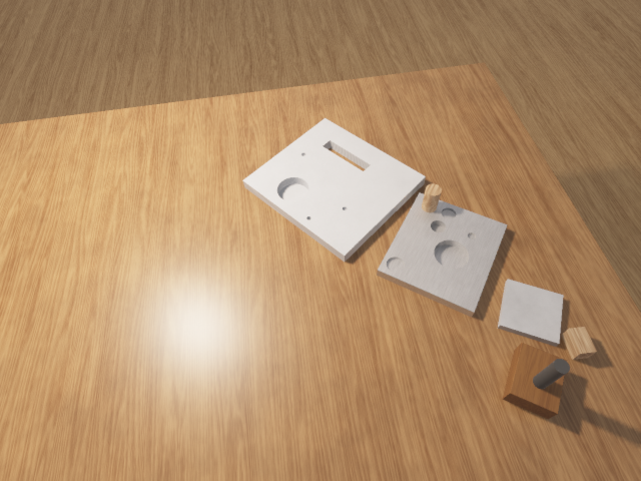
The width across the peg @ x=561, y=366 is 15 millimeters.
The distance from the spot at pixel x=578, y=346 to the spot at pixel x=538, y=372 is 64 millimeters.
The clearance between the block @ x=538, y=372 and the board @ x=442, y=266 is 60 millimeters.
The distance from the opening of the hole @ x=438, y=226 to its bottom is 11 millimeters.
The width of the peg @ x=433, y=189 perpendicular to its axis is 22 millimeters.
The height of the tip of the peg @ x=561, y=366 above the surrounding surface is 56 millimeters.
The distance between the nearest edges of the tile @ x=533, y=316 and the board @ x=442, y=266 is 24 millimeters.
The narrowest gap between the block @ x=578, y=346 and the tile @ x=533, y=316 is 5 millimeters.
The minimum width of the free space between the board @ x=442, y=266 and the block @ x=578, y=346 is 103 millimeters.
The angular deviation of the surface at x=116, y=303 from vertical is 90°.
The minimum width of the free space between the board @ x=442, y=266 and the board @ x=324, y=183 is 10 millimeters.
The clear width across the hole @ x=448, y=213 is 21 millimeters.
